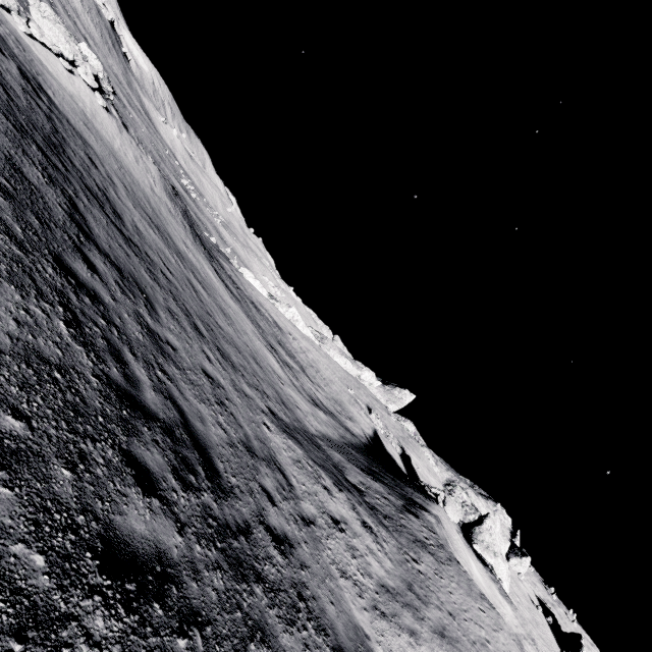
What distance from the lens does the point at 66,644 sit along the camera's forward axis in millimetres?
2002

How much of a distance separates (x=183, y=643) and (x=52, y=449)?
2.02 m

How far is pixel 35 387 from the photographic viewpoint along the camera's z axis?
9.68 ft

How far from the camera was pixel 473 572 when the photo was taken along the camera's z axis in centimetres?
2142

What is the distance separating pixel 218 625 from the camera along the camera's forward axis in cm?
338

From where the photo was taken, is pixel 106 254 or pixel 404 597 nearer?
pixel 106 254

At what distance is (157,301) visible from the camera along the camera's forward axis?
829cm

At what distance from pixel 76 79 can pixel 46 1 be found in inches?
3619

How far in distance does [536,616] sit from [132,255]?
49.4 m

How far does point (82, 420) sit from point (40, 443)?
0.62 metres

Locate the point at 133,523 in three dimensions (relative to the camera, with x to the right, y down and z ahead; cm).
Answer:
(-183, 188, 311)

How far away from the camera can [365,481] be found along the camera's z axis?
15.2 metres

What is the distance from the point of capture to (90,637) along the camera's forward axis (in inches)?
84.7

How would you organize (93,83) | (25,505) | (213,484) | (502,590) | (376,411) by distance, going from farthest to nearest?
(376,411), (502,590), (93,83), (213,484), (25,505)

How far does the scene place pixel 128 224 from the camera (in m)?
10.2

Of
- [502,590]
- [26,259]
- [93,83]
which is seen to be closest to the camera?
[26,259]

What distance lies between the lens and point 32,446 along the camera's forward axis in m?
2.57

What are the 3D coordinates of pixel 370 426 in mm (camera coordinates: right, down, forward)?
(4711, 10668, 34656)

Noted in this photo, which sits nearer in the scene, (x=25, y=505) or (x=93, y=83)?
(x=25, y=505)

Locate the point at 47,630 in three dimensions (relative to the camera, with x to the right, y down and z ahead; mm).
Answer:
(-1668, 1820, 1951)

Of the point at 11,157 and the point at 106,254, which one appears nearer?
the point at 11,157

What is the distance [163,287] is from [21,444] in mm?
7636

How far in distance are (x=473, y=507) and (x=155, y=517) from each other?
45.7 meters
